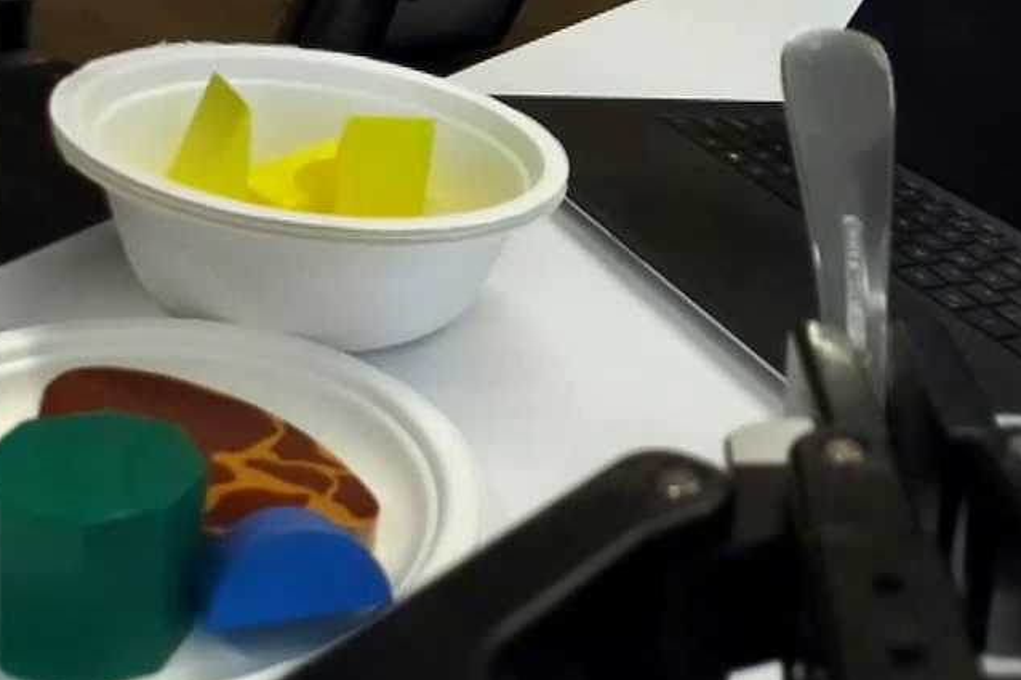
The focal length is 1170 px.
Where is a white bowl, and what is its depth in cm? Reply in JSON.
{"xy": [360, 284], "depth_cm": 32.6}
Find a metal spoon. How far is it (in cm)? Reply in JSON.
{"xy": [837, 68], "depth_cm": 18.2}
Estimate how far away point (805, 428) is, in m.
0.144
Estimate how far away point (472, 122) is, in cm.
42.0
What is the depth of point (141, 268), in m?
0.338
